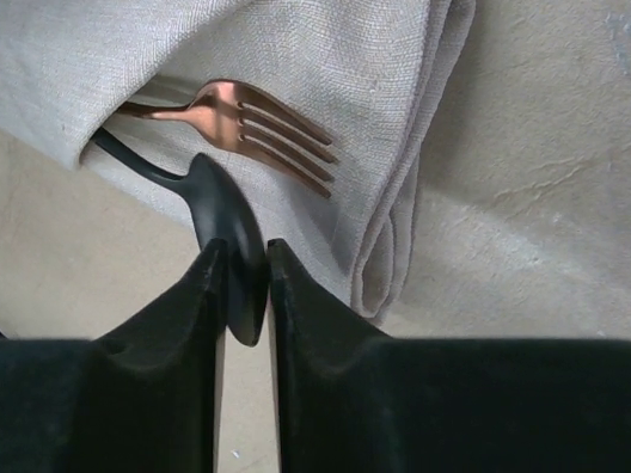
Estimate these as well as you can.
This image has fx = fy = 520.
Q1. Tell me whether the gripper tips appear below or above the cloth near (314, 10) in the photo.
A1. Below.

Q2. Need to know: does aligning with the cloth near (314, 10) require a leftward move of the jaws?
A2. Nope.

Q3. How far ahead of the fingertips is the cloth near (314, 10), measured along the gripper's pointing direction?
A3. About 3.8 cm.

